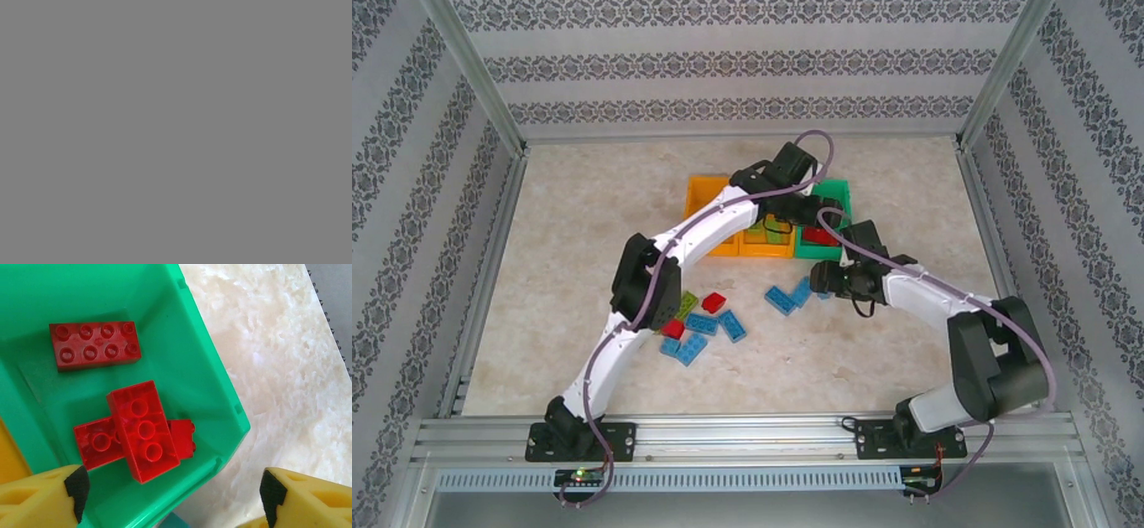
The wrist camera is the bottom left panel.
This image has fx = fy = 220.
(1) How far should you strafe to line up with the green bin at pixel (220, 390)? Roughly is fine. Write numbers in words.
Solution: three centimetres right
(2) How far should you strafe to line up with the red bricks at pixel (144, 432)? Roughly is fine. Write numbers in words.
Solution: two centimetres left
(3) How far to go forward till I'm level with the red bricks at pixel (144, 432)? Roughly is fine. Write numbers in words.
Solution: six centimetres
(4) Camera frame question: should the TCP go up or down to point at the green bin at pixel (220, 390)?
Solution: up
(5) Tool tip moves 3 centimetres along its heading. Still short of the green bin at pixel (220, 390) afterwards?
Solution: yes
